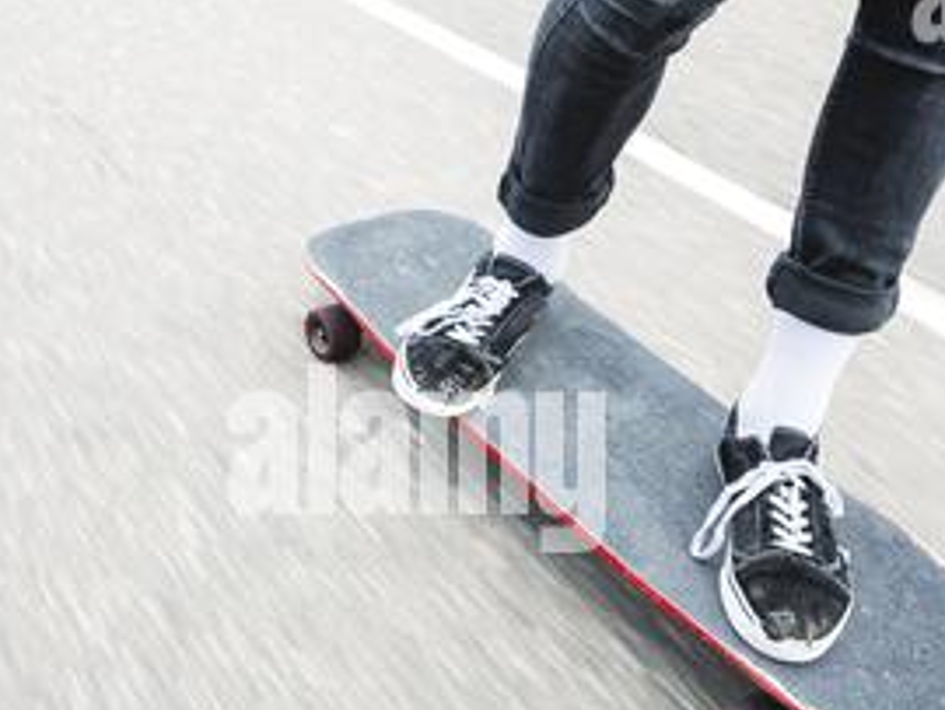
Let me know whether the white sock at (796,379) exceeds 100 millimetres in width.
No.
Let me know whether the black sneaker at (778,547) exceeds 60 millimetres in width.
Yes.
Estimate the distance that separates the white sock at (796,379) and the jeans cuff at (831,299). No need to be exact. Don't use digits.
Eighty-nine millimetres.
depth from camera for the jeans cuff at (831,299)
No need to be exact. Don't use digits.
One thousand one hundred twenty-three millimetres.
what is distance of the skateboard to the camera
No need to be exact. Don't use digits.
One thousand two hundred fifty-three millimetres.
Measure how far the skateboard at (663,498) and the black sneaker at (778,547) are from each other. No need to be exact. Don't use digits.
One hundred thirty-nine millimetres.
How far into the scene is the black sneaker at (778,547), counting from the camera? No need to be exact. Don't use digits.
One thousand one hundred forty-seven millimetres.
